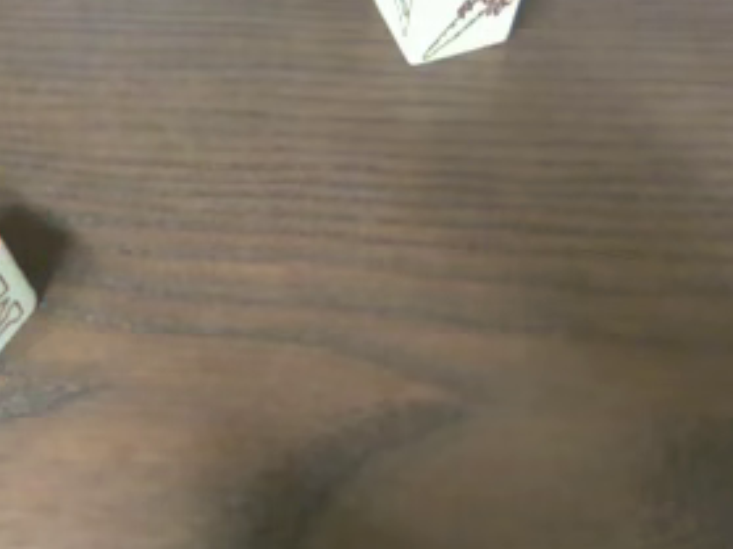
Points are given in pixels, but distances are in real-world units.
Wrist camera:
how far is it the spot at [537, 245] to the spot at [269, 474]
Close to 86mm.

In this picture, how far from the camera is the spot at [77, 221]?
About 206mm from the camera.

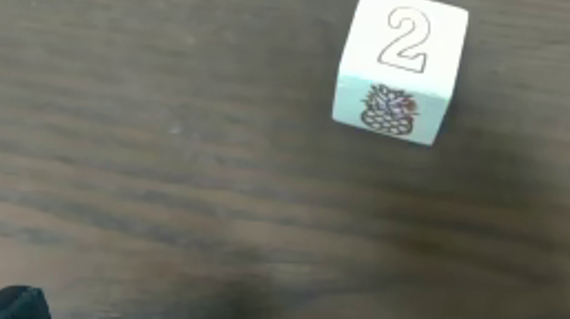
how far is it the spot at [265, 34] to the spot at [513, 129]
Close to 81mm.

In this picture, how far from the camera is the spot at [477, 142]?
About 209mm from the camera.

